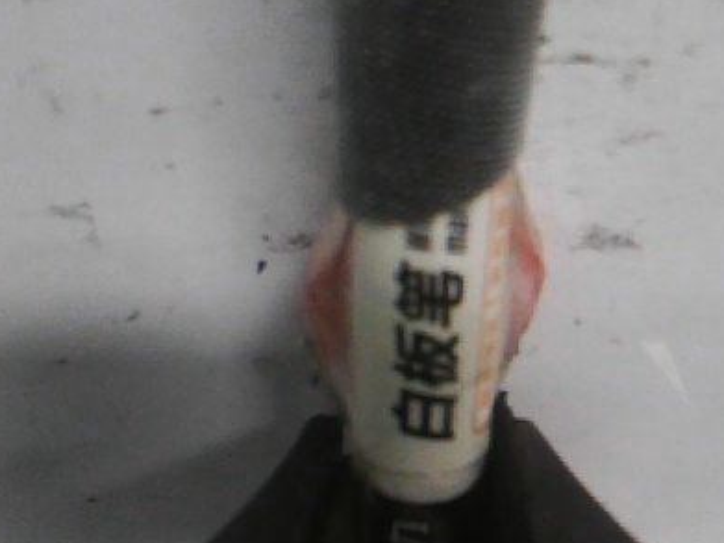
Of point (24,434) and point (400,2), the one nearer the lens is point (400,2).
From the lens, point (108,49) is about 10.7 cm away.
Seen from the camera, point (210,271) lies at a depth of 12.0 cm.
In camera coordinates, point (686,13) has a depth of 9.8 cm.
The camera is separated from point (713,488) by 13.0 cm.
